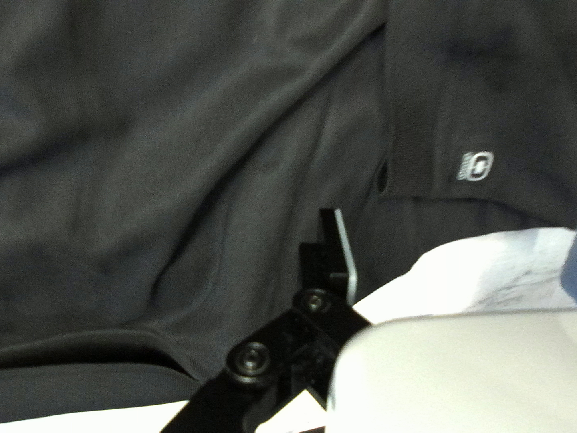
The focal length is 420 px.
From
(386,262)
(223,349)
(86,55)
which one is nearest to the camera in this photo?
(86,55)

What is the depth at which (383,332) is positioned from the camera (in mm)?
76

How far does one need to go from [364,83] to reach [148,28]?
0.304 ft

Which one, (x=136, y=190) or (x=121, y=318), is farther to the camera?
(x=121, y=318)

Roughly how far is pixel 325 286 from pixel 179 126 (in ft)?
0.340

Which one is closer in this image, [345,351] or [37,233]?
[345,351]

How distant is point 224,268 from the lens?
0.202 metres

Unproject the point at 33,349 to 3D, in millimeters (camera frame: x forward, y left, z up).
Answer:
(215, 131, -68)

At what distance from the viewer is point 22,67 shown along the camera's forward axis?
0.153 m

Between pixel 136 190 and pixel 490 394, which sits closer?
pixel 490 394

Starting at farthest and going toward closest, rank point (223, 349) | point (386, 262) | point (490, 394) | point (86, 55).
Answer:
point (386, 262) → point (223, 349) → point (86, 55) → point (490, 394)

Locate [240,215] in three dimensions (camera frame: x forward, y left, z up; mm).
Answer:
(191, 22, 0)

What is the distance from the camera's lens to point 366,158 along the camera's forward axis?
20.6 centimetres

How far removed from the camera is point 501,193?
0.767 ft

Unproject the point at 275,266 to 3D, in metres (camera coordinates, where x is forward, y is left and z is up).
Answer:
(0.204, 0.006, -0.024)

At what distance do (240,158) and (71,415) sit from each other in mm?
201

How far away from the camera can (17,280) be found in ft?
0.619

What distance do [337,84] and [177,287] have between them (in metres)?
0.123

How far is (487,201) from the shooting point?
0.240 meters

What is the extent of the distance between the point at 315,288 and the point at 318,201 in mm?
99

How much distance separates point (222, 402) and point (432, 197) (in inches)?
6.81

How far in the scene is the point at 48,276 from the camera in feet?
0.632

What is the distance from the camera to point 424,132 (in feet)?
0.682
